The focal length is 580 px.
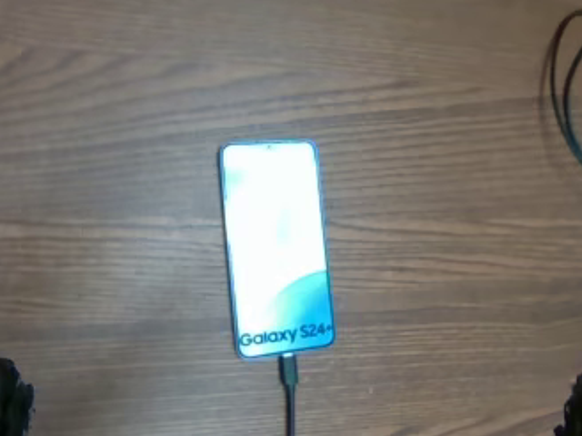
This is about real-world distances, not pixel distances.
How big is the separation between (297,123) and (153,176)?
0.119 m

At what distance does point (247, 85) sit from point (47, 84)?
0.144 metres

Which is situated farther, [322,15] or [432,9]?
[432,9]

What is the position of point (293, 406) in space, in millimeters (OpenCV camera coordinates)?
(2, 139, 432)

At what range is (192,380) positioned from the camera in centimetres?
41.6

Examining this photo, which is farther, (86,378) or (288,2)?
(288,2)

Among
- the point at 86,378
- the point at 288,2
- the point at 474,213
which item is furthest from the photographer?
the point at 474,213

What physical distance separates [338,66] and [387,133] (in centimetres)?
6.9

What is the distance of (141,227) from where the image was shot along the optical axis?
0.414 m

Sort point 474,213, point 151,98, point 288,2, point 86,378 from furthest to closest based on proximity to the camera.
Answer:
1. point 474,213
2. point 288,2
3. point 151,98
4. point 86,378

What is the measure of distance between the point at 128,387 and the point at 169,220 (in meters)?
0.118

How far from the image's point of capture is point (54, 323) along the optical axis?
0.393 metres

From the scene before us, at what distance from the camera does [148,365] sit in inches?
16.05

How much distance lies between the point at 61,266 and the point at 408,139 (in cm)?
28.7

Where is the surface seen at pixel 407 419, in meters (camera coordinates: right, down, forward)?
(0.092, 0.158, 0.460)

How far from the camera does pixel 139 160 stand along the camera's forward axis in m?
0.418

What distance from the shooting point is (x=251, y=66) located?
0.449m

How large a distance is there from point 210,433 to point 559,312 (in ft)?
1.044

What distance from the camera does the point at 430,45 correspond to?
499 millimetres

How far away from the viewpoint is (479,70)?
1.676 feet

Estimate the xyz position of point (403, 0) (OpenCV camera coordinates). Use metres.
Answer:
(0.099, -0.191, 0.495)

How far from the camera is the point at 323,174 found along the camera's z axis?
1.503 feet

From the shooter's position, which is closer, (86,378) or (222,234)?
(86,378)
